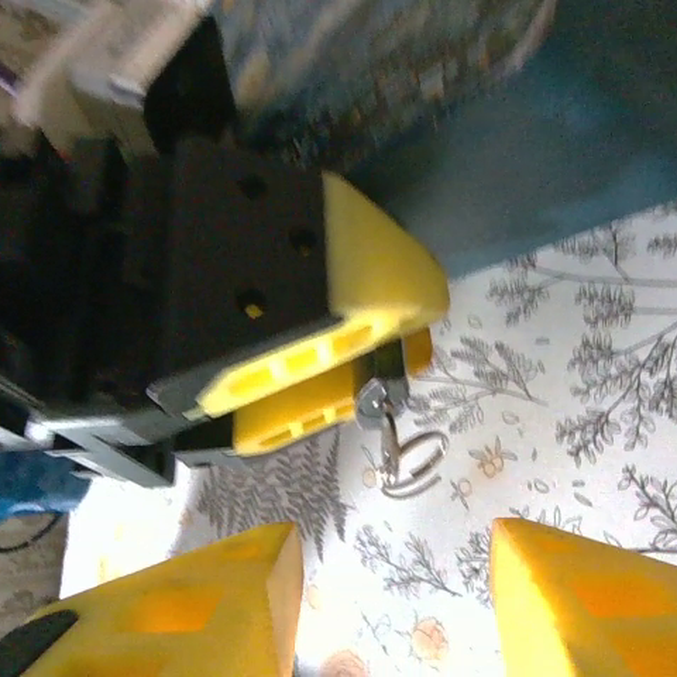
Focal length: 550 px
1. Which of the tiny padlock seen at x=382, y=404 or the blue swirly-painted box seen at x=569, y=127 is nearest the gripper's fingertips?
The tiny padlock.
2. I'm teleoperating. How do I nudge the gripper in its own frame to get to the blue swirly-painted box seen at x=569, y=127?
0.036 m to the right, 0.063 m up, 0.049 m forward.
